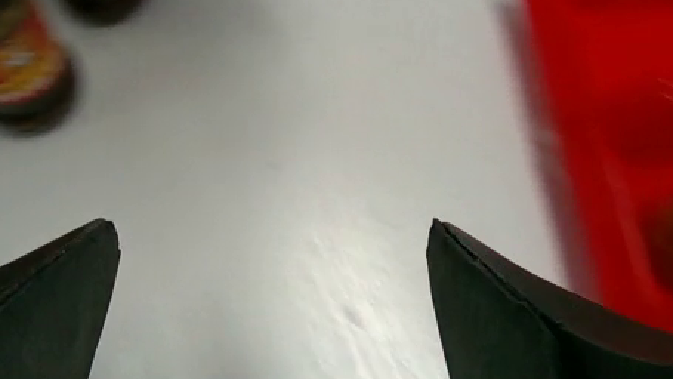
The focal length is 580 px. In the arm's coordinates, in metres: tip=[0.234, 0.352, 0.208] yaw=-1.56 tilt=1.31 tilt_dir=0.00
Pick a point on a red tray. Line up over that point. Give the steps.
Red tray: at (648, 17)
Spot straight below the gripper: (263, 339)
Gap right in the image ≈ 0.269 m
Gap up in the image ≈ 0.226 m
Image right, in the arm's axes = (cos(yaw), sin(yaw)) = (cos(-1.56), sin(-1.56)) = (0.011, -1.000)
Image up, in the arm's axes = (-sin(yaw), cos(yaw)) = (1.000, 0.011)
Move = gap right * image right + gap up * image up = 0.269 * (0.011, -1.000) + 0.226 * (1.000, 0.011) = (0.229, -0.267) m
Target = tip + move = (0.234, 0.352) + (0.229, -0.267) = (0.463, 0.085) m
Distance to move = sqrt(0.229^2 + (-0.267)^2) = 0.352 m
Already lined up (within 0.02 m)? 0.352 >= 0.02, so no
